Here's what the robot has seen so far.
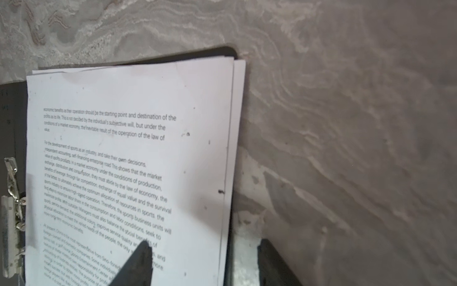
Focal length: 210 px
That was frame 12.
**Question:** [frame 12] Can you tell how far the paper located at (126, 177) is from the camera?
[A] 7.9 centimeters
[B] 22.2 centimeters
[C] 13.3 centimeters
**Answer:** C

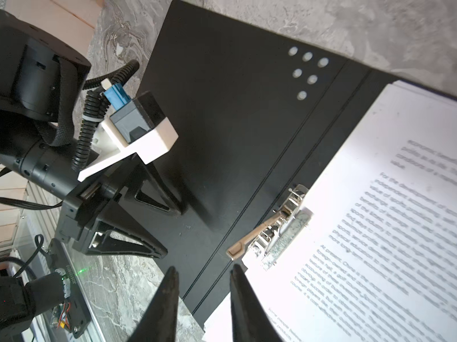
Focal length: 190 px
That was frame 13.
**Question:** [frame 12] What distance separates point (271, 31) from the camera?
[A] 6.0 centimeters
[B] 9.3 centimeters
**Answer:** B

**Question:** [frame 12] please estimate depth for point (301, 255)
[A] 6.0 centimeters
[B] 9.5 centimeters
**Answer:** B

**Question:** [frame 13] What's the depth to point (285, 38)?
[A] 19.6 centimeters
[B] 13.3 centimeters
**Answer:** A

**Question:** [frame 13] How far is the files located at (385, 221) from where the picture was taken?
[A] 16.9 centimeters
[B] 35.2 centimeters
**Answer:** A

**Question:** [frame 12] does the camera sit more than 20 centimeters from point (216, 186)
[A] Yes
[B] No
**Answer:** B

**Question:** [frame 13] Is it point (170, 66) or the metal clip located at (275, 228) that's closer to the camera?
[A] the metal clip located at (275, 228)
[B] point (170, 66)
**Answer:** A

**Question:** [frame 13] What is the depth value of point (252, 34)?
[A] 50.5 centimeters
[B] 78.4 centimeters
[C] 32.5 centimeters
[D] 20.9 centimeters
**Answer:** D

